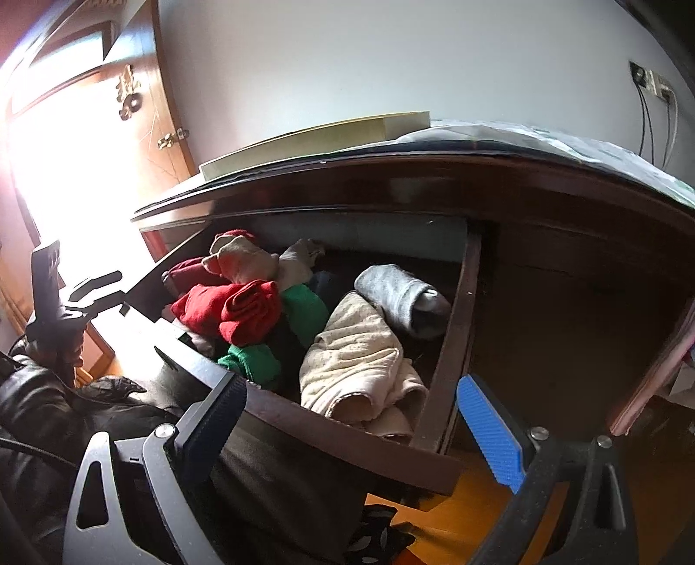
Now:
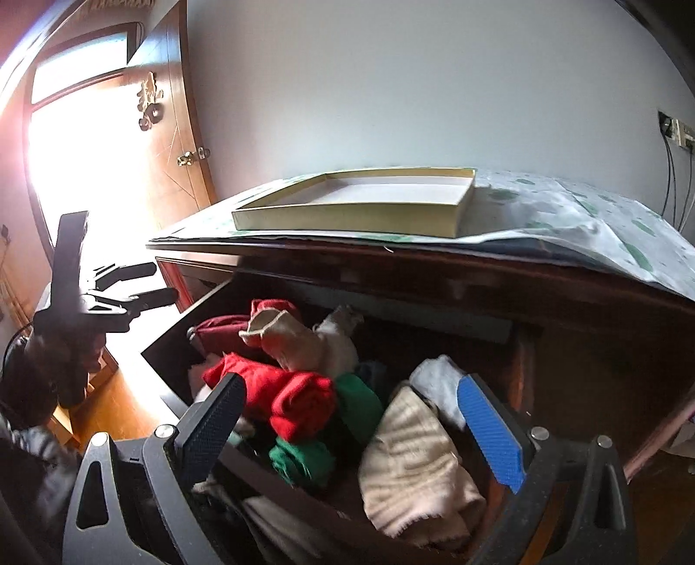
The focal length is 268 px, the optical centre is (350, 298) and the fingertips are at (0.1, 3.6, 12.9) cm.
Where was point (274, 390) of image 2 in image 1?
[224, 299]
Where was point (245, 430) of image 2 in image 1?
[205, 349]
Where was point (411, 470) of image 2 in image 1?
[346, 360]
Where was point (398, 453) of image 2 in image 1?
[336, 347]
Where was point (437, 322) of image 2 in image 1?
[395, 244]
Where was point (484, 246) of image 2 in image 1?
[409, 145]
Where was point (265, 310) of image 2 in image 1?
[223, 236]
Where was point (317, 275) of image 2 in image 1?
[273, 204]
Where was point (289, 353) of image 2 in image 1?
[242, 268]
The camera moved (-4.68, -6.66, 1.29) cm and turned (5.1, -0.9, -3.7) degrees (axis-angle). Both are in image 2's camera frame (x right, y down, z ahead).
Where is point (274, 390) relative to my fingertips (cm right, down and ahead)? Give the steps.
Match in image 1: (224, 299)
Lens distortion: too large to triangulate
Estimated depth ≈ 22.1 cm
Right of the camera ≈ -6.7 cm
Down from the camera ≈ 8.1 cm
Offset = (right, down, depth) - fingertips = (-6.7, 8.1, 22.1) - (0.1, 3.6, 12.9) = (-6.8, 4.5, 9.2) cm
Between the fingers? no
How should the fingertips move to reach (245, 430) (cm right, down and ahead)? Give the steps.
Match in image 1: (205, 349)
Lens distortion: too large to triangulate
Estimated depth ≈ 22.0 cm
Right of the camera ≈ -10.0 cm
Down from the camera ≈ 12.5 cm
Offset = (right, down, depth) - fingertips = (-10.0, 12.5, 22.0) - (0.1, 3.6, 12.9) = (-10.1, 8.9, 9.1) cm
Between the fingers? no
